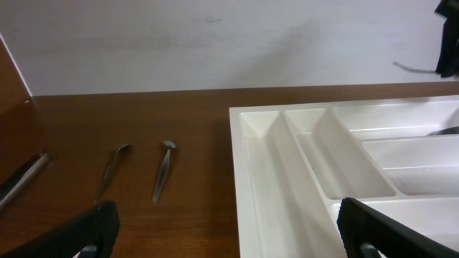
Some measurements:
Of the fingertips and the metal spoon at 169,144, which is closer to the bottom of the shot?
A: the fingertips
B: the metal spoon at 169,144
A: the fingertips
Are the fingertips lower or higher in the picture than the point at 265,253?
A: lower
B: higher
B: higher
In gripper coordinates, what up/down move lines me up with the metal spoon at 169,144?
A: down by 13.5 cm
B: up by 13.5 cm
A: down by 13.5 cm
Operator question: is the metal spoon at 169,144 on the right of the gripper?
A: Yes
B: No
B: No
